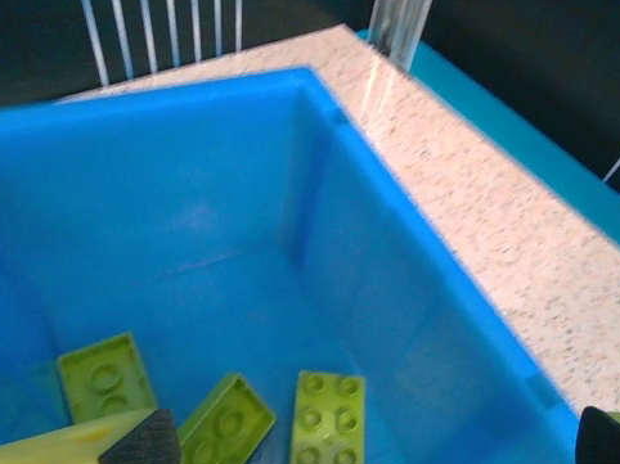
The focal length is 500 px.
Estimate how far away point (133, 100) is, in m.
0.19
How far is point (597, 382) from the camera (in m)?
0.29
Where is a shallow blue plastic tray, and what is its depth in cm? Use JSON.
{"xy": [220, 221], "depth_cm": 26.2}
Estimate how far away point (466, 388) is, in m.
0.18
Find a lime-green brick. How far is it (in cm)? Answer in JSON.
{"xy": [328, 414], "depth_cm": 22.6}
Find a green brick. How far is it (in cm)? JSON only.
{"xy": [103, 375], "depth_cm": 22.3}
